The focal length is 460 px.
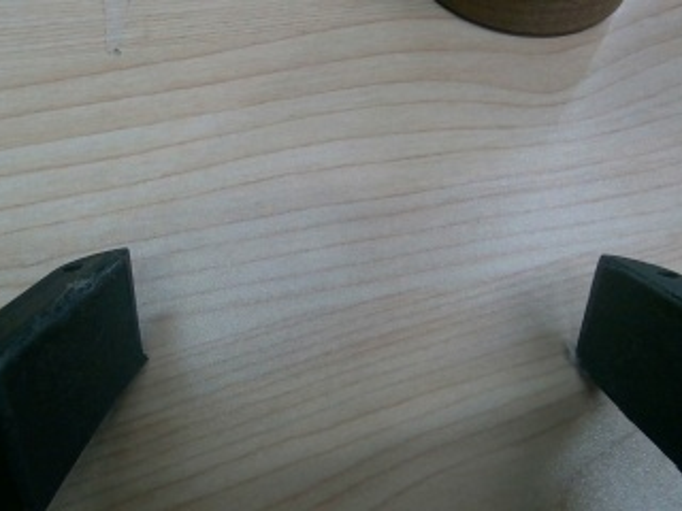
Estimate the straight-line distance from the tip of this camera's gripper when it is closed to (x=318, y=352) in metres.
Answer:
0.023

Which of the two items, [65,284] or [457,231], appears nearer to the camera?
[65,284]

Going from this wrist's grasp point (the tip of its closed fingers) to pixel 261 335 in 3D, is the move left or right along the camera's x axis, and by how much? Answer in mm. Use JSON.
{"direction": "left", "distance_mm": 20}

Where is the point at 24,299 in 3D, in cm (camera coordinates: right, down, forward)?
(-4.6, 0.6, 6.4)

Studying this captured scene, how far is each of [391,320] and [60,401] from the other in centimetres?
6.3

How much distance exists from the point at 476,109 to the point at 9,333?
11.6 cm

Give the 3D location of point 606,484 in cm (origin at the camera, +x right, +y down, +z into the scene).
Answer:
(5.0, 4.3, 8.9)

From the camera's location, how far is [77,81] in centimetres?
12.2

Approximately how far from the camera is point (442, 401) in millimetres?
93

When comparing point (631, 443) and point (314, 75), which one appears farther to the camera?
point (314, 75)

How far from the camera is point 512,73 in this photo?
5.23 inches

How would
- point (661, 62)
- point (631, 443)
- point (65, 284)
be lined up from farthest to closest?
point (661, 62), point (631, 443), point (65, 284)

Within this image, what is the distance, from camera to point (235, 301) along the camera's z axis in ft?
0.327

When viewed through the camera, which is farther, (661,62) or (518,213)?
(661,62)

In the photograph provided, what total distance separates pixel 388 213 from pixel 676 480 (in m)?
0.076

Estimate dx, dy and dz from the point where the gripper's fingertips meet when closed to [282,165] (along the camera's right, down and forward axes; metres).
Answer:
(-0.018, -0.030, 0.001)

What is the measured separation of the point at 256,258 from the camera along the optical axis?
0.341 feet

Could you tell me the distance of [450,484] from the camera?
0.087 metres

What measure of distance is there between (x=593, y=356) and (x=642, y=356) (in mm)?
12

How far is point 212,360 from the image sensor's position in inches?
3.70

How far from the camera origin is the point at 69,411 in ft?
0.208

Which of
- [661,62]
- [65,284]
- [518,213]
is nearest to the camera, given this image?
[65,284]

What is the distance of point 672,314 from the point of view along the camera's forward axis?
2.73 inches

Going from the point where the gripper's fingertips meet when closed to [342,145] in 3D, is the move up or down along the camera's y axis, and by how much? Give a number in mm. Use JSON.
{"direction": "up", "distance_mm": 36}

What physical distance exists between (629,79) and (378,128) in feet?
0.245

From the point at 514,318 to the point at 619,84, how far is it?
3.16 inches

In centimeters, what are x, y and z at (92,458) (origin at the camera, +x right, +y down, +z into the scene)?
(-4.7, 3.9, 8.5)
